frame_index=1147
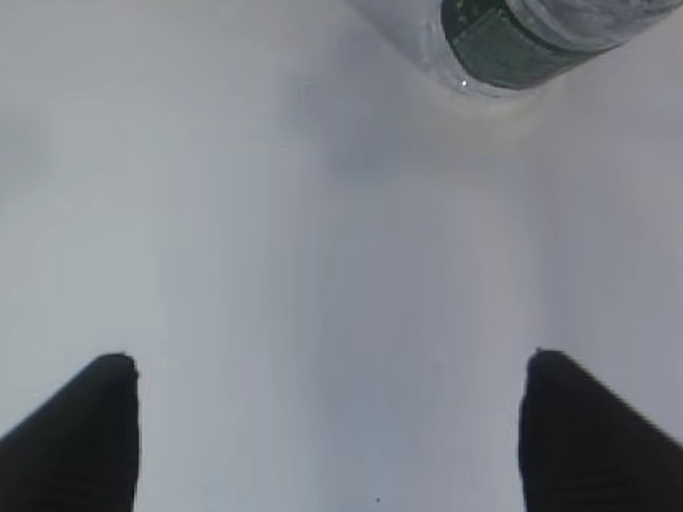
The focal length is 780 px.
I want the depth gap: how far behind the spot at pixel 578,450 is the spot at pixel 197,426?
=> Roughly 20.9 cm
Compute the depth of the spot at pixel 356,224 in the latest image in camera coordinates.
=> Roughly 32.4 cm
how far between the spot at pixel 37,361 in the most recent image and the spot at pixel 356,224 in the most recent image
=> Roughly 13.5 cm
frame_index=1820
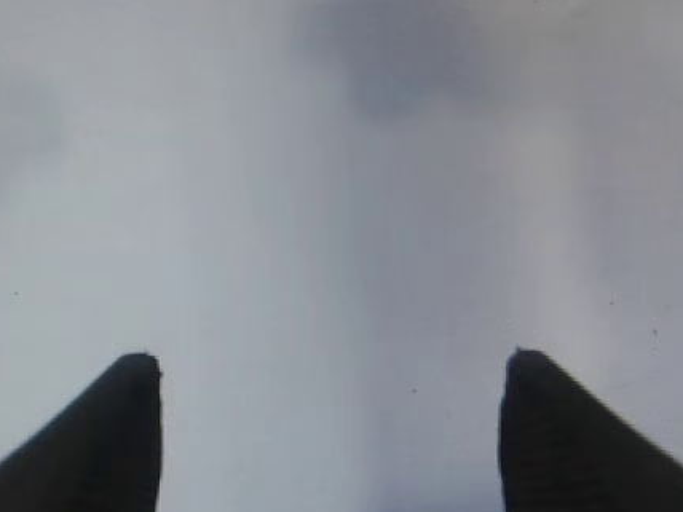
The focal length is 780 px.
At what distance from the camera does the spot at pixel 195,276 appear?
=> Roughly 28.7 cm
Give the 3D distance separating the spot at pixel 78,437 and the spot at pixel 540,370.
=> Roughly 6.2 cm
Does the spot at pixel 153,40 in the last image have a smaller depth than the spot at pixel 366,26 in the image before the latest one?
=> Yes
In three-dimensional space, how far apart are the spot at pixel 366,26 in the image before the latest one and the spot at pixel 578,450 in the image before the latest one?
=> Roughly 25.7 cm
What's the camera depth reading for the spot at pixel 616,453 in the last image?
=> Roughly 9.1 cm
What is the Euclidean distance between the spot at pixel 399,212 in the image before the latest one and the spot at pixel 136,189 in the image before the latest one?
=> Roughly 10.8 cm
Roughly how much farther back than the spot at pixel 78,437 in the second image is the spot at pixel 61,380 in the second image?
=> Roughly 19.2 cm
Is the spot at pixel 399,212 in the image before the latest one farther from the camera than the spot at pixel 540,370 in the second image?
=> Yes
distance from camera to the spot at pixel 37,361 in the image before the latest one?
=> Roughly 29.8 cm
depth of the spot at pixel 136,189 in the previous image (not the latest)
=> Roughly 30.6 cm
